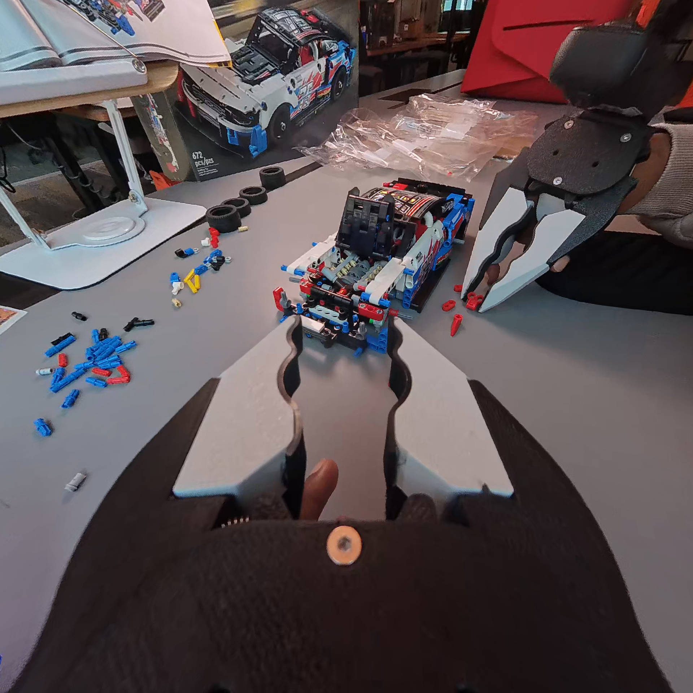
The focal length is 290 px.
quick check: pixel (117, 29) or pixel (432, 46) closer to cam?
Pixel (117, 29)

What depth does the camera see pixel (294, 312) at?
26.6 cm

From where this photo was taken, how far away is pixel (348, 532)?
5.2 cm

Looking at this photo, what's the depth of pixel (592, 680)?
3.7 cm

